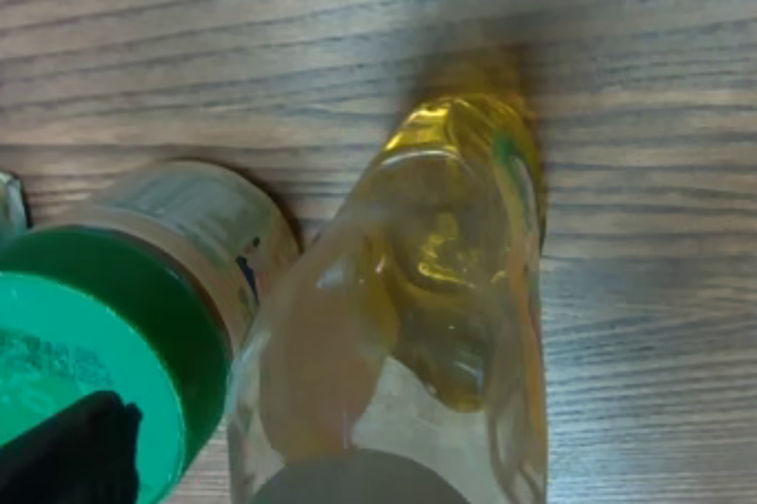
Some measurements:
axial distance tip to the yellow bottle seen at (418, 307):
0.012 meters
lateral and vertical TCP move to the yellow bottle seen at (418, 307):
Left 0.008 meters, up 0.011 meters
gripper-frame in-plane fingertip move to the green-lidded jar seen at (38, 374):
Left 0.091 meters, down 0.029 meters
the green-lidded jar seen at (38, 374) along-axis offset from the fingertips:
0.045 meters
